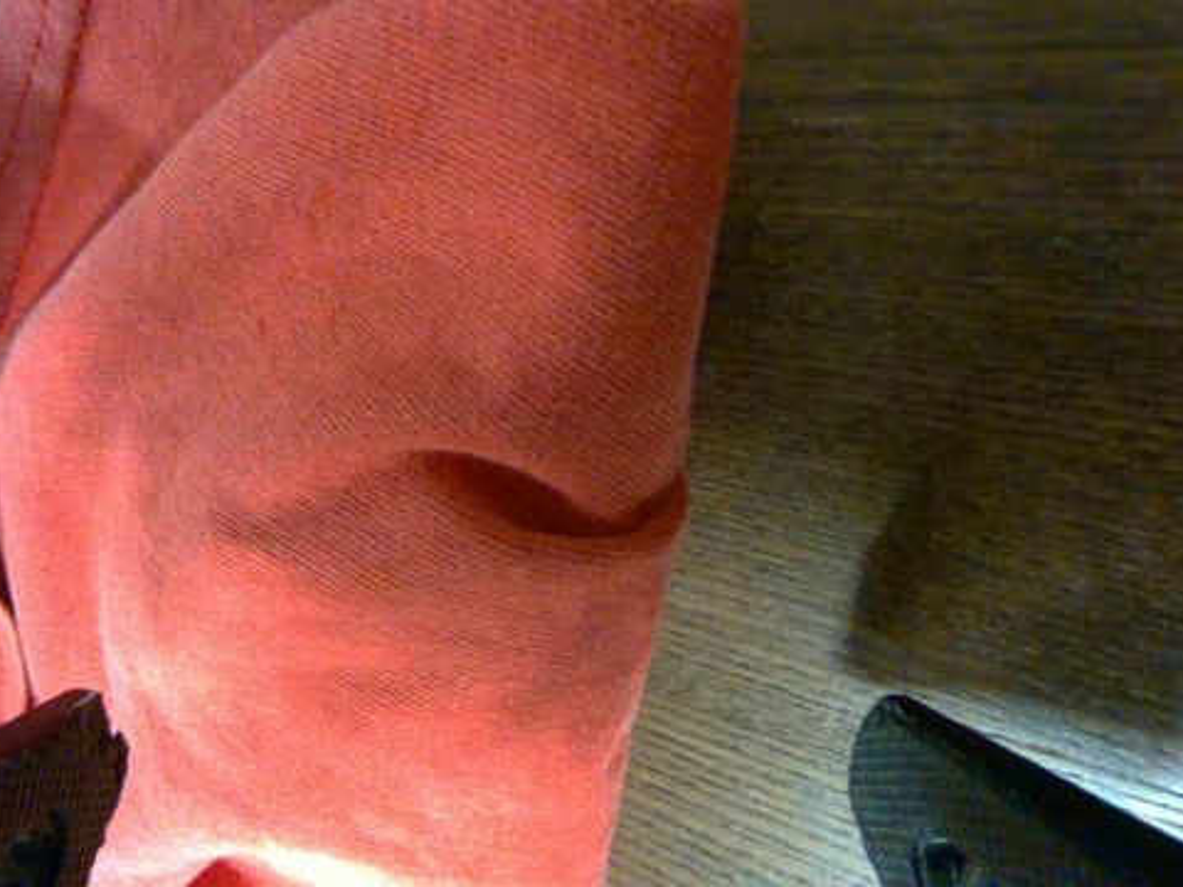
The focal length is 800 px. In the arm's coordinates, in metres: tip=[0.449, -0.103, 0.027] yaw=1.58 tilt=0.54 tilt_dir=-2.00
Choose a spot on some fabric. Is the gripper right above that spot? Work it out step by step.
Fabric: at (314, 365)
Where the gripper would land: (501, 716)
Error right in the picture ≈ -0.026 m
Error up in the picture ≈ 0.042 m
Picture right, in the arm's axes = (cos(yaw), sin(yaw)) = (cos(1.58), sin(1.58)) = (-0.009, 1.000)
Picture up, in the arm's axes = (-sin(yaw), cos(yaw)) = (-1.000, -0.009)
Move = error right * picture right + error up * picture up = -0.026 * (-0.009, 1.000) + 0.042 * (-1.000, -0.009) = (-0.042, -0.026) m
New position = tip + move = (0.449, -0.103) + (-0.042, -0.026) = (0.407, -0.129) m
Distance to move = sqrt((-0.042)^2 + (-0.026)^2) = 0.049 m
Lined up (within 0.02 m)? 0.049 >= 0.02, so no
